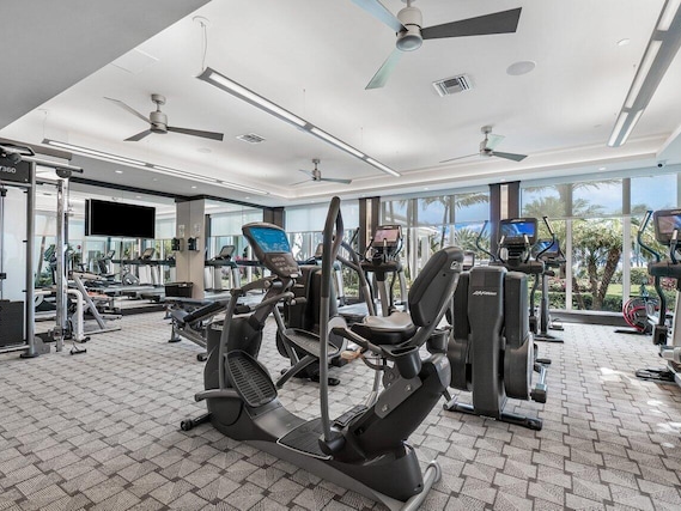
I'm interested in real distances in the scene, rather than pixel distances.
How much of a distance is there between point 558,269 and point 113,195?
36.9 ft

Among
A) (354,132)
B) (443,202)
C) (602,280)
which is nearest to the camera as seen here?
(354,132)

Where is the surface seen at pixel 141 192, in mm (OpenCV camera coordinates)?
(-5261, -1686, 9500)

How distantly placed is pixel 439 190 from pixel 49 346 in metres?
8.31

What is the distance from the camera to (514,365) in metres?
2.52

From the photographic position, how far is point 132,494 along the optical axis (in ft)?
6.38

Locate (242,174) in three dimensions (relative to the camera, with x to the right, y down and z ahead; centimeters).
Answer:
(-254, -212, 923)

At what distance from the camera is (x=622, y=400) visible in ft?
10.3

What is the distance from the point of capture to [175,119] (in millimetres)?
5581

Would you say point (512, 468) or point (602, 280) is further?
point (602, 280)

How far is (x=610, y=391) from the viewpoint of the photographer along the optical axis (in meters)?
3.34

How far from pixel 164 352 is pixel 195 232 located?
5.83 metres

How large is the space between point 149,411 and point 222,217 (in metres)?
9.85

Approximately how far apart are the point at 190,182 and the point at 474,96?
21.6 feet

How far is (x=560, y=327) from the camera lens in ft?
20.6

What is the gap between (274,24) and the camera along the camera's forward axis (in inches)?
131

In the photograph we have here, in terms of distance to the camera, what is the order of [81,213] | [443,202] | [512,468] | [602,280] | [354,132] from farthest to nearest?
[81,213] → [443,202] → [602,280] → [354,132] → [512,468]

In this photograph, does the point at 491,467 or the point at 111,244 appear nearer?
the point at 491,467

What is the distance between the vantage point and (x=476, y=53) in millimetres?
3661

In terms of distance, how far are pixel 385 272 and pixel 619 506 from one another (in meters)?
4.15

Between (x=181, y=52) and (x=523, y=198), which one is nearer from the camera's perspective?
(x=181, y=52)

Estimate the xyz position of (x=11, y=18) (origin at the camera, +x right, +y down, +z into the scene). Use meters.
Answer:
(-2.43, -1.75, 2.68)

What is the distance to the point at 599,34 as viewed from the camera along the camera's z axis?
10.8ft
